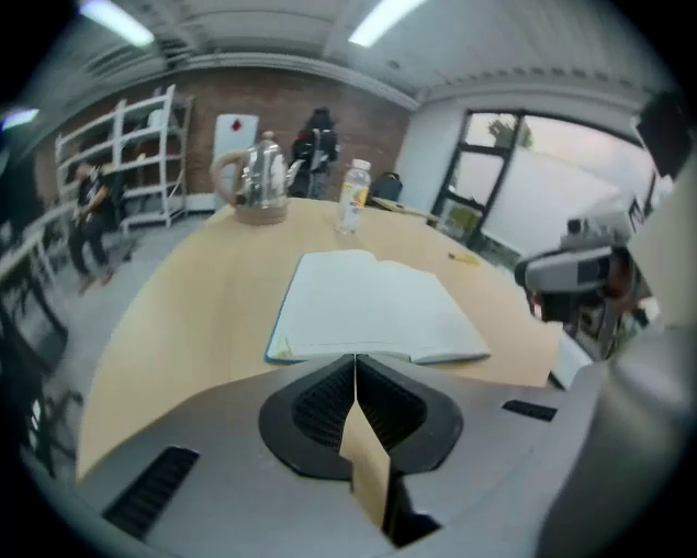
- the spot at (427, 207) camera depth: 244.8 cm.
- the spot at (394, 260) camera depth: 37.0 cm.
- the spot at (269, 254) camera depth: 28.8 cm.
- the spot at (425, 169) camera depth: 235.3 cm.
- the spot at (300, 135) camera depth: 128.1 cm.
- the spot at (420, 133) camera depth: 225.5 cm.
